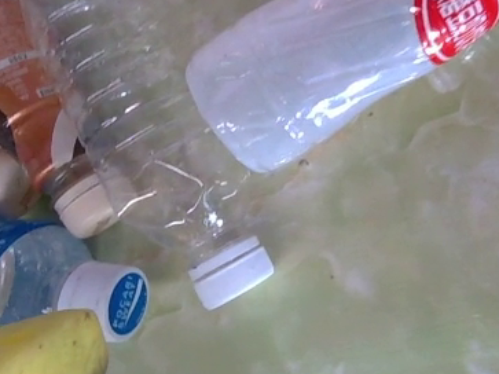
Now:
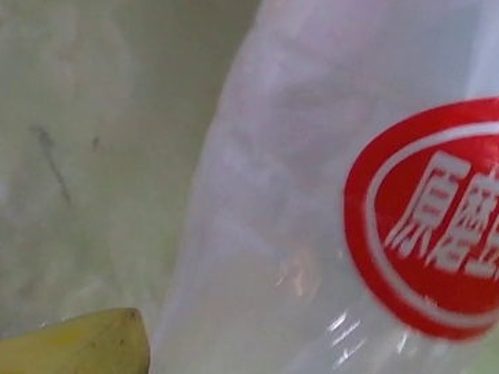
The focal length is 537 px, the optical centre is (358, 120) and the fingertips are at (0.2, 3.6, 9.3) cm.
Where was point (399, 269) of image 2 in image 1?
[428, 3]
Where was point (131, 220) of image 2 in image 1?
out of view
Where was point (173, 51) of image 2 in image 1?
out of view
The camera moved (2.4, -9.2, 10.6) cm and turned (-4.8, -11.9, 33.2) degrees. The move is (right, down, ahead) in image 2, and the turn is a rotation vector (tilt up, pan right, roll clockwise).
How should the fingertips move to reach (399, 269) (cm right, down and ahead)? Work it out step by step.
In image 1: (428, 3)
Lens distortion: small
Corrected for the turn = (428, 3) rotated by (4.8, 11.9, -33.2) degrees = (448, -101)
Shift in y = -101 - 269 = -370 px
Pixels from centre = -101 - 120 = -221 px
Depth = (focal length * move down - pixels from centre * move ahead) / shift = (537 * (-9.2) - (-221) * 10.6) / (-370) = (-4940.4 - (-2342.6)) / (-370) = -2597.8 / (-370) = 7.0 cm
Right of the camera = (x - centre x) * depth / focal length = (399 - 358) * 7.0 / 537 = 0.5 cm
Down from the camera = (y - centre y) * depth / focal length = (269 - 120) * 7.0 / 537 = 1.9 cm
From the fingertips = (right, down, depth) - fingertips = (0.5, 1.9, 7.0) - (0.2, 3.6, 9.3) = (0.3, -1.7, -2.3) cm
Between the fingers? no
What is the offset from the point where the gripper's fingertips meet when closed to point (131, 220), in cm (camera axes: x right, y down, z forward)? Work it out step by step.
In image 1: out of view, so can't triangulate
Depth by eye: about 16.1 cm
Right of the camera = (x - centre x) * depth / focal length = (131 - 358) * 16.1 / 537 = -6.8 cm
Down from the camera = (y - centre y) * depth / focal length = (220 - 120) * 16.1 / 537 = 3.0 cm
From the fingertips = (right, down, depth) - fingertips = (-6.8, 3.0, 16.1) - (0.2, 3.6, 9.3) = (-7.0, -0.6, 6.8) cm
Between the fingers? no
